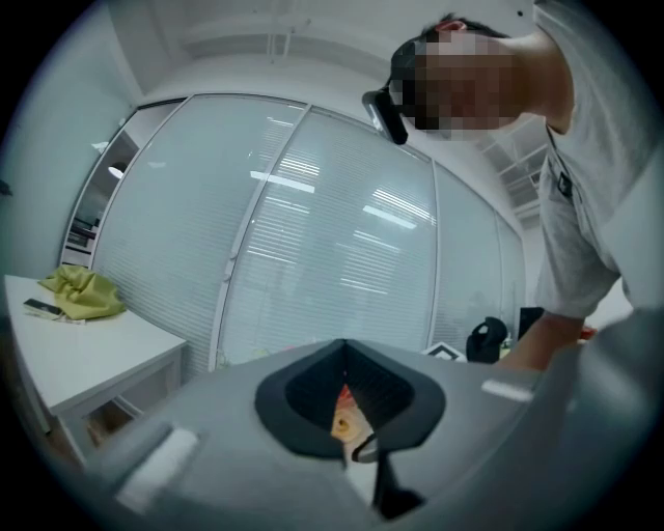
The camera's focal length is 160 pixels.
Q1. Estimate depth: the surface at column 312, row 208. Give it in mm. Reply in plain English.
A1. Measured from the camera, the surface at column 312, row 208 is 743mm away.

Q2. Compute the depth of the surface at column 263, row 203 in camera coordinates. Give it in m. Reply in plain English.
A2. The z-distance from the camera to the surface at column 263, row 203 is 0.679m.

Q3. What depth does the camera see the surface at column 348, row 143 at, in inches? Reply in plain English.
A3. Measured from the camera, the surface at column 348, row 143 is 34.7in away.

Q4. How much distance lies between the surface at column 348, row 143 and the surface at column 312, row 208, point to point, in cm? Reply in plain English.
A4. The distance separating the surface at column 348, row 143 and the surface at column 312, row 208 is roughly 57.9cm.

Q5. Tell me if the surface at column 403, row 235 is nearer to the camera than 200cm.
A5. Yes.

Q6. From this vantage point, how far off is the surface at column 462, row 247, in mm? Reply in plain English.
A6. Relative to the camera, the surface at column 462, row 247 sits at a depth of 1017mm.

